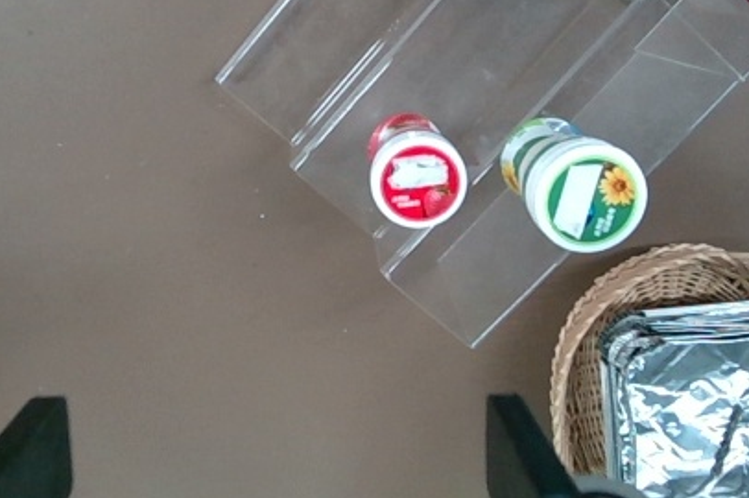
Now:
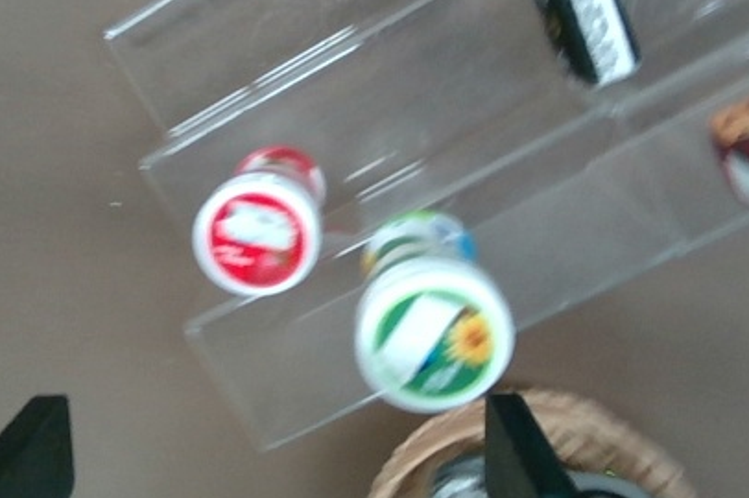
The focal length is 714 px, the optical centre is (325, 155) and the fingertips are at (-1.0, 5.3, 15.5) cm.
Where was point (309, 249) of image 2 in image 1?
[461, 176]
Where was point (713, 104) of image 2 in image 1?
out of view
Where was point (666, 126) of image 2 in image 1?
out of view
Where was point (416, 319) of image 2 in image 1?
[572, 186]
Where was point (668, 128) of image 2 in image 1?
out of view
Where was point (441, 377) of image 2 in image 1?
[604, 223]
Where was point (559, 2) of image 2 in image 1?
out of view
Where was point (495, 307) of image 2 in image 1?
[624, 159]
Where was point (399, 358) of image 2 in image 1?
[569, 221]
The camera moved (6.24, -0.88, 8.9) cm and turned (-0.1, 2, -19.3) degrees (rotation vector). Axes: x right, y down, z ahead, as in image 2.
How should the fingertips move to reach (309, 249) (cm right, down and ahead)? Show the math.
In image 1: (461, 176)
Lens distortion: small
Without the rotation = (461, 176) rotated by (0.1, -2, 19.3) degrees = (422, 214)
Parallax in x = 422 − 309 = 113 px
Pixels from centre = 422 − 325 = 97 px
Depth = (focal length × move right − pixels from centre × move ahead) / parallax = (714 × 6.24 − 97 × 8.9) / 113 = (4455.36 − 863.3) / 113 = 3592.06 / 113 = 31.8 cm
Right of the camera = (x − centre x) × depth / focal length = (309 − 325) × 31.8 / 714 = -0.7 cm
Down from the camera = (y − centre y) × depth / focal length = (249 − 155) × 31.8 / 714 = 4.2 cm
Offset = (right, down, depth) − fingertips = (-0.7, 4.2, 31.8) − (-1.0, 5.3, 15.5) = (0.3, -1.1, 16.3) cm
If I closed now, would that point be between the fingertips? no
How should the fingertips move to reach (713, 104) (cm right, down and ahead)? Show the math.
In image 1: out of view, so can't triangulate
Estimated depth ≈ 31.8 cm
Right of the camera = (x − centre x) × depth / focal length = (713 − 325) × 31.8 / 714 = 17.3 cm
Down from the camera = (y − centre y) × depth / focal length = (104 − 155) × 31.8 / 714 = -2.3 cm
Offset = (right, down, depth) − fingertips = (17.3, -2.3, 31.8) − (-1.0, 5.3, 15.5) = (18.3, -7.6, 16.3) cm
If I closed now, would that point be between the fingertips? no
